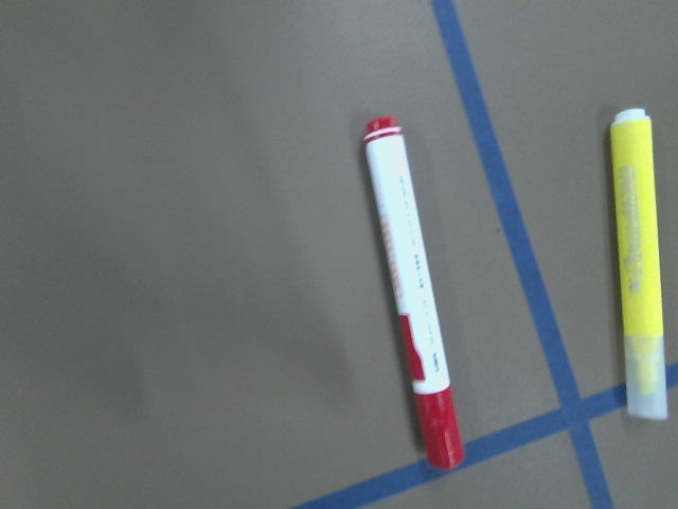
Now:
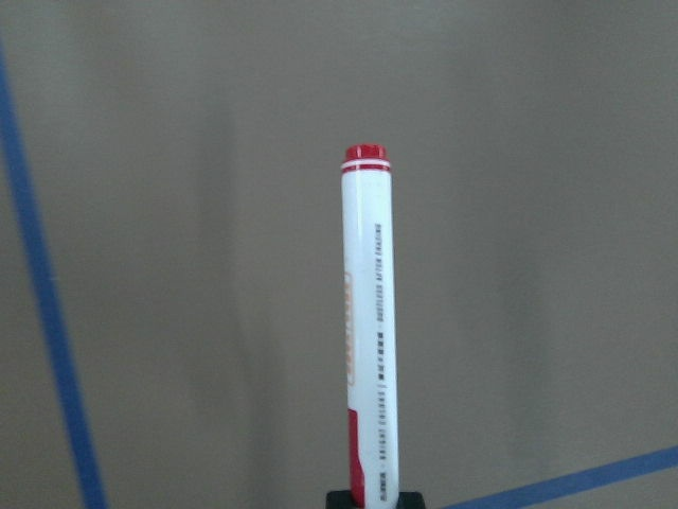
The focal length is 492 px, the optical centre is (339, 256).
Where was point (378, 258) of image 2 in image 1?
moved
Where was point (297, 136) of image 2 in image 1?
out of view
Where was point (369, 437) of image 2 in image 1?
moved
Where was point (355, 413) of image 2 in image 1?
moved
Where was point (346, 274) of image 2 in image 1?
moved
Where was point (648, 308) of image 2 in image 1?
[238, 336]
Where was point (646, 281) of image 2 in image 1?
[232, 302]
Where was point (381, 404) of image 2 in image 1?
moved
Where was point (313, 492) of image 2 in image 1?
out of view
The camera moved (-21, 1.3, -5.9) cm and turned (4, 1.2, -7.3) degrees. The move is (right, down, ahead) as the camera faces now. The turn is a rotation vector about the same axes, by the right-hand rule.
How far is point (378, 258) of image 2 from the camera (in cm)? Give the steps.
Same point in image 1: it moved, so can't triangulate
Estimated depth ~ 13.4 cm
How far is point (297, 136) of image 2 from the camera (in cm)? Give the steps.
Same point in image 1: out of view, so can't triangulate
Estimated depth ~ 23.9 cm
